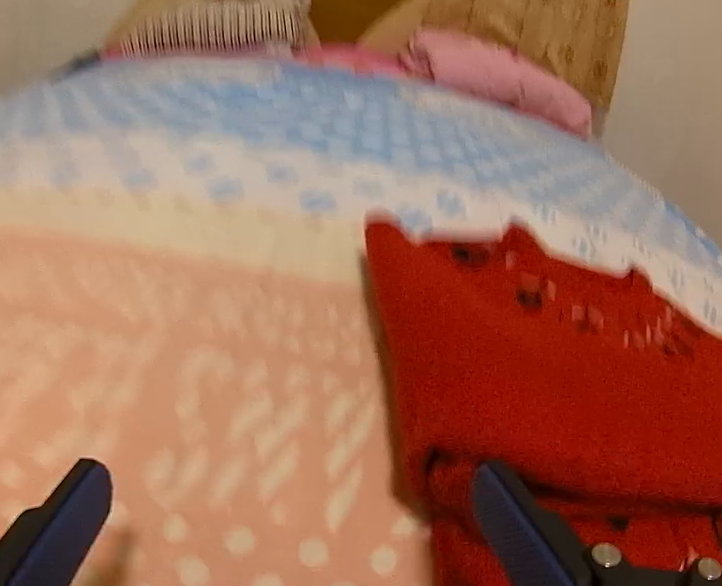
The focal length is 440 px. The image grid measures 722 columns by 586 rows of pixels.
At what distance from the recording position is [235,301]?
0.220 meters

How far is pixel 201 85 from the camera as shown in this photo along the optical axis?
2.208ft

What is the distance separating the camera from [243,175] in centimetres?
34.5

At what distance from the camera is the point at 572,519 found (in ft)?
0.471

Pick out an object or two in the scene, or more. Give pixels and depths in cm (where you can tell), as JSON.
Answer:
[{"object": "pink dotted bedspread", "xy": [15, 352], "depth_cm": 16.0}, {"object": "red sweater", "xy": [583, 380]}]

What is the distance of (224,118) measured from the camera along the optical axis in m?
0.500

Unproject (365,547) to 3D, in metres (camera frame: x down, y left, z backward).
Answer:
(0.086, -0.004, -0.129)

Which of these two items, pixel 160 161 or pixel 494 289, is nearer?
pixel 494 289

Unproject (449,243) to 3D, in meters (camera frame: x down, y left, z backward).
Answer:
(-0.036, -0.064, -0.305)

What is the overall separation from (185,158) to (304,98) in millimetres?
362

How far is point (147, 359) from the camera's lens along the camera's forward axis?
17.7 cm

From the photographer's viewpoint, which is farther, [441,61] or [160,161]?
[441,61]

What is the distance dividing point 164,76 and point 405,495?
2.951 feet

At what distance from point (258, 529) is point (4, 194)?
0.352 m

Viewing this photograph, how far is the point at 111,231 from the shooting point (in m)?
0.249

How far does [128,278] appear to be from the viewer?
217 mm

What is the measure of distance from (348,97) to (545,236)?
0.476 metres

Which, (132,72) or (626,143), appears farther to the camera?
(626,143)
